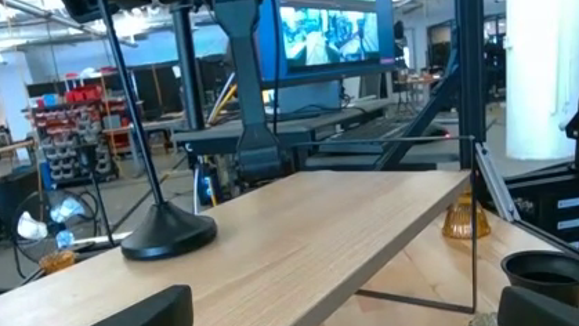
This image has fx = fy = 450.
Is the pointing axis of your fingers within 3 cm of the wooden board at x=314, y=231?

no

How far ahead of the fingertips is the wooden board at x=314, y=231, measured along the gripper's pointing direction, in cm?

18.2 cm in the pointing direction.

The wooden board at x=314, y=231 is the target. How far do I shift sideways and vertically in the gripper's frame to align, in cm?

You'd move 0.6 cm left and 4.9 cm down.

